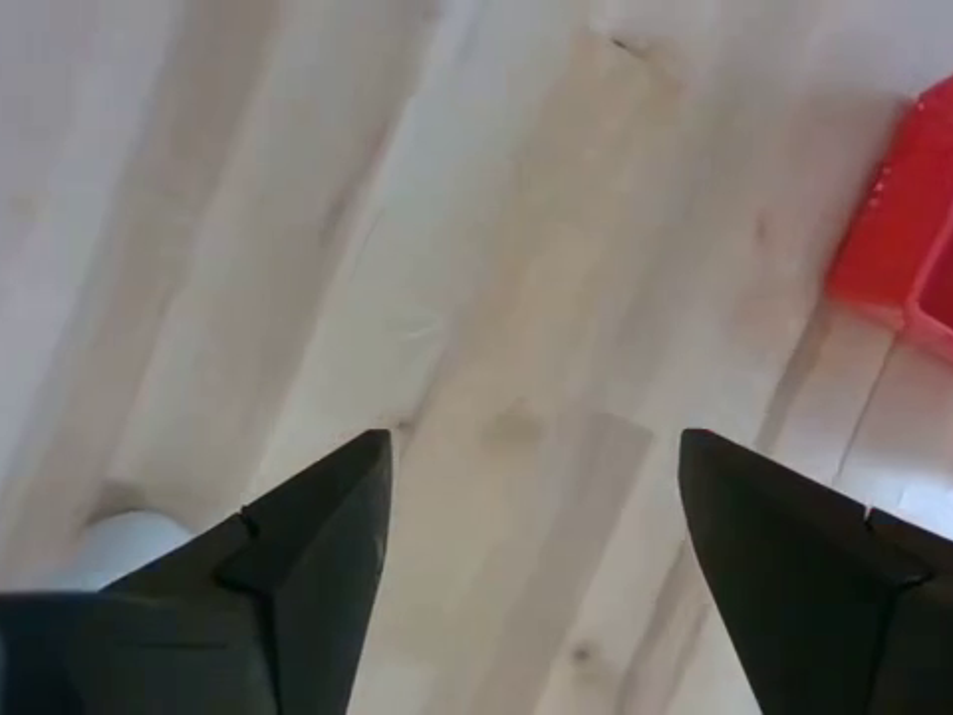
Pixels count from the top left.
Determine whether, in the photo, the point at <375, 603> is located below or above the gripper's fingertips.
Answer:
below
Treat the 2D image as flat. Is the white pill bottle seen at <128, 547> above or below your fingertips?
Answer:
below
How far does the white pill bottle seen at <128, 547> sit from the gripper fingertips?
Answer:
15.1 cm
